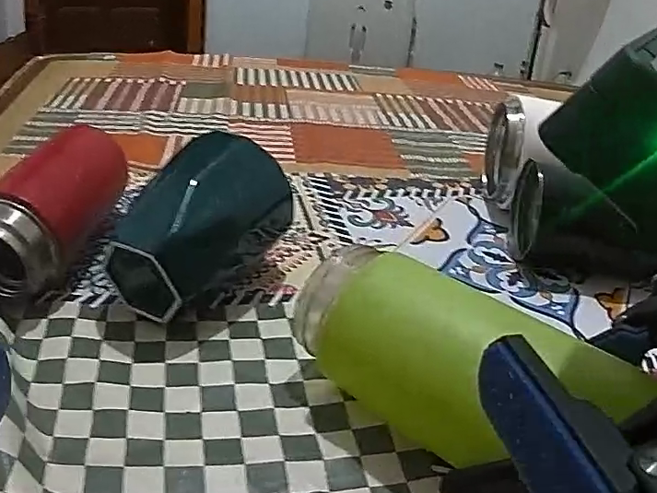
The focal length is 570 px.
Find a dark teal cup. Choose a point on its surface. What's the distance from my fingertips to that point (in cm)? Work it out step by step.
Where the fingertips would meet: pixel (245, 326), depth ≈ 13.1 cm
Dark teal cup: pixel (217, 205), depth ≈ 25.2 cm
Forward = object depth − fingertip depth = 25.2 − 13.1 = 12.1 cm
Right of the fingertips ≈ -1.3 cm
Down from the fingertips ≈ -2.3 cm
Distance = √(forward² + right² + down²) = √(12.1² + (-1.3)² + (-2.3)²) = 12.4 cm
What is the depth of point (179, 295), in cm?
23.6
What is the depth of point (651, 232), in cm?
9.8
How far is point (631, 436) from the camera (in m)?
0.106
